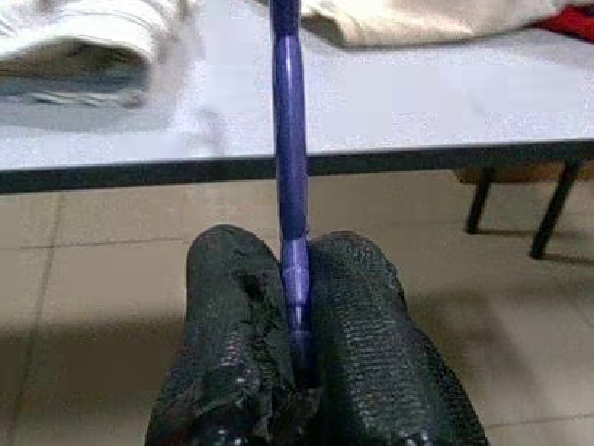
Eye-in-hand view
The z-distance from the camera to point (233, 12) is 0.48 metres.
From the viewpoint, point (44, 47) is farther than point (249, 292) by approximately 0.24 metres.
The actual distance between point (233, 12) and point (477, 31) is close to 0.19 metres.
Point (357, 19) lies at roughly 0.44 metres from the camera.
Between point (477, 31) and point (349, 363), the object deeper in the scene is point (477, 31).
